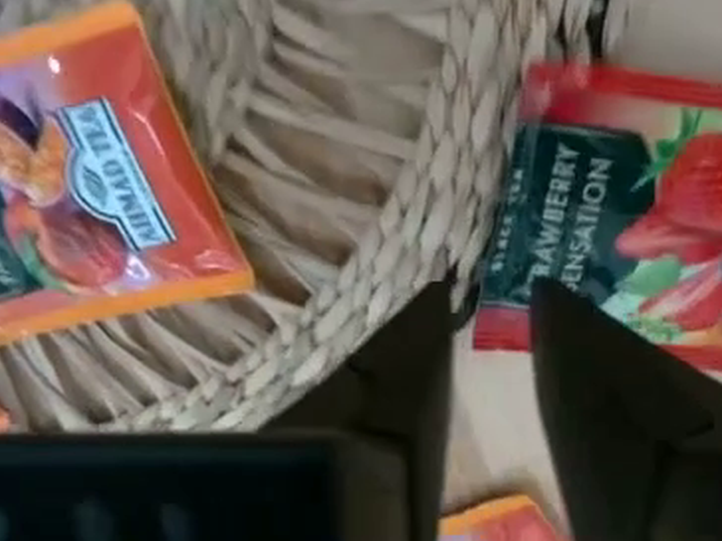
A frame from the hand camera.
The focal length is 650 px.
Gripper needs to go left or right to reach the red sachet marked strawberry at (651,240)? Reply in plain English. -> That's right.
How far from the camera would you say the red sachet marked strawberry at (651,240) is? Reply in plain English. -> About 13.2 centimeters.
